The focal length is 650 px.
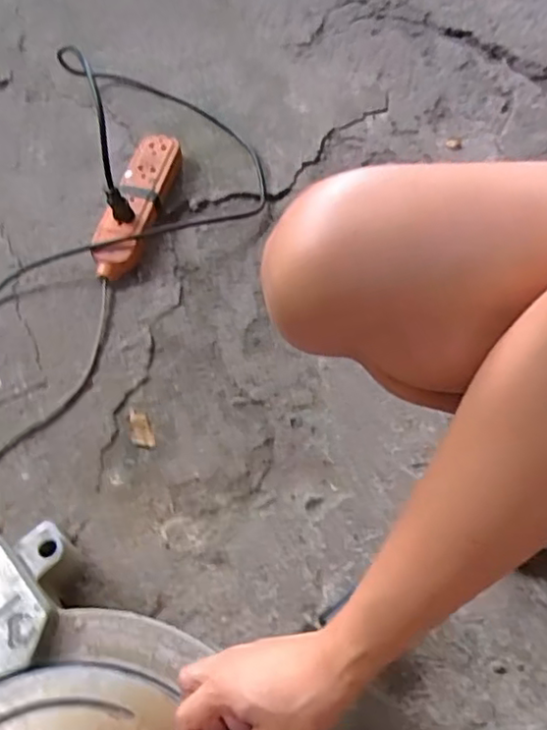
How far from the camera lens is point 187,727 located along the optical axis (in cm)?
44.8

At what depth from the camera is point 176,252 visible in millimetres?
783

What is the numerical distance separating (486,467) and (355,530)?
321 millimetres

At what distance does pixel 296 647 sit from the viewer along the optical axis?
0.440m

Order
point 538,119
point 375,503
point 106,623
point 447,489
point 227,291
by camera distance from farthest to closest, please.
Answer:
point 538,119
point 227,291
point 375,503
point 106,623
point 447,489

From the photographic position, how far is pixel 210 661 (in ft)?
1.548

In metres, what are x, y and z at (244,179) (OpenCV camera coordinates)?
(-0.038, -0.236, 0.821)

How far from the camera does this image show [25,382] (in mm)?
690

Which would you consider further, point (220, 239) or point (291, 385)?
point (220, 239)

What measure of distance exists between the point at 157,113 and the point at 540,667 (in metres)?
0.773

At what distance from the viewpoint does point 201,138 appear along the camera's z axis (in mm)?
857

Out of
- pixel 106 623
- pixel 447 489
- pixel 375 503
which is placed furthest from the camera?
pixel 375 503

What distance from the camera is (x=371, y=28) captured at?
0.975 m

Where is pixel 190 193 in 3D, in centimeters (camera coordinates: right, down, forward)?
(-10.7, -22.0, 82.3)

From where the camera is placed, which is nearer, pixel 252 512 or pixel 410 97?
pixel 252 512

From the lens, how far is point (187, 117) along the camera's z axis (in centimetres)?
88.1

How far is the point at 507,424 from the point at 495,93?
735 mm

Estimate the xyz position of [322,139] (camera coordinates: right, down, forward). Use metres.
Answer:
(0.065, -0.300, 0.862)

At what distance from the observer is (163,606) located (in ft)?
1.976

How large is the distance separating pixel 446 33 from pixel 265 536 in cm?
77.8

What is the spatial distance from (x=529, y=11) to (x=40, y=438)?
92.1 centimetres

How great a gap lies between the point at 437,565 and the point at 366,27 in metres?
0.866

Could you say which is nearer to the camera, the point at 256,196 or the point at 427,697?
the point at 427,697
